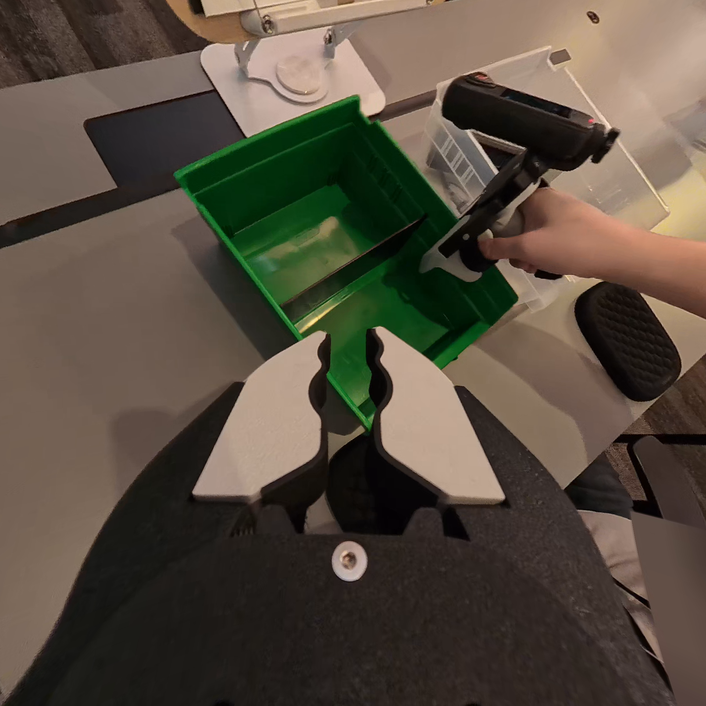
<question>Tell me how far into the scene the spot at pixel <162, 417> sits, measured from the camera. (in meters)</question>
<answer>0.31m</answer>
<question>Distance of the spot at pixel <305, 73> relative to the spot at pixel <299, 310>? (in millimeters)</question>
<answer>356mm</answer>
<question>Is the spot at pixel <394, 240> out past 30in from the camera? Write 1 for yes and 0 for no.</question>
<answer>0</answer>
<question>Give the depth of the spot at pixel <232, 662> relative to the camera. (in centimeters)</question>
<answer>4cm</answer>
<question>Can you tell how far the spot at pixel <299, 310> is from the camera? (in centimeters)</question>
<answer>33cm</answer>
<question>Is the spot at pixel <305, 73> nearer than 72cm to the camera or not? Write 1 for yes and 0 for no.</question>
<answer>1</answer>
